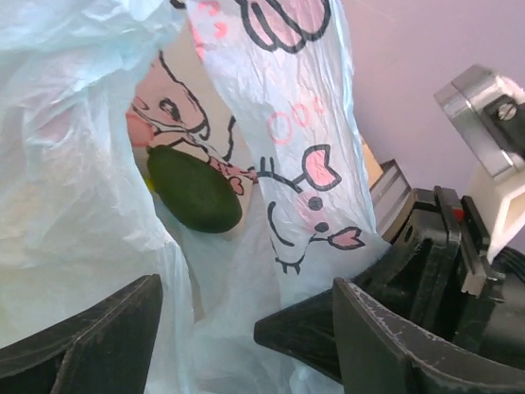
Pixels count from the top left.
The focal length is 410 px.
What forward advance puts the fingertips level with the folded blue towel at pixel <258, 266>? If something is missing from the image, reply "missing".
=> missing
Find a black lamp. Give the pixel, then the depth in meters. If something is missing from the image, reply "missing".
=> missing
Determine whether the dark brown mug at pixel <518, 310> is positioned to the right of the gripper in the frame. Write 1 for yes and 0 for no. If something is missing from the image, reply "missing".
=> missing
Align with the dark green avocado at pixel <195, 191>: left or right? If something is missing from the image, reply "missing".
=> Left.
